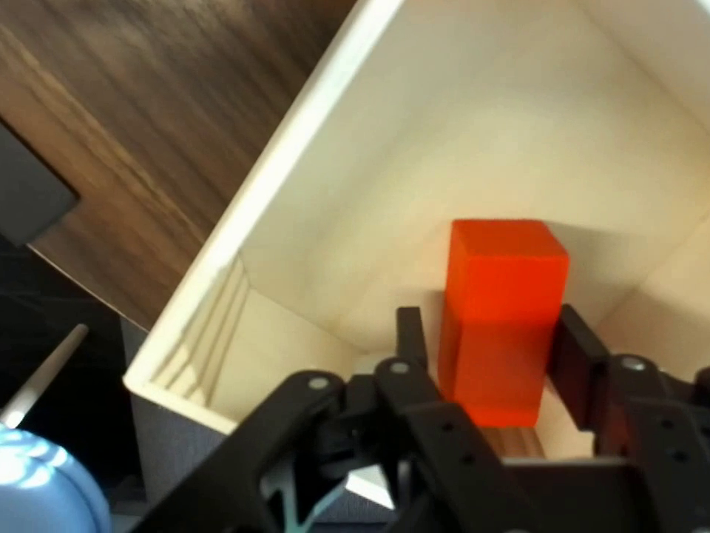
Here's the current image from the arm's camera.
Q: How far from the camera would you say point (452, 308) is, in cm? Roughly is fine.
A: Roughly 16 cm from the viewpoint.
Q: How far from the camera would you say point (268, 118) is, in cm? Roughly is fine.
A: Roughly 15 cm from the viewpoint.
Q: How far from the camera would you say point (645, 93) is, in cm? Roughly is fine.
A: Roughly 15 cm from the viewpoint.
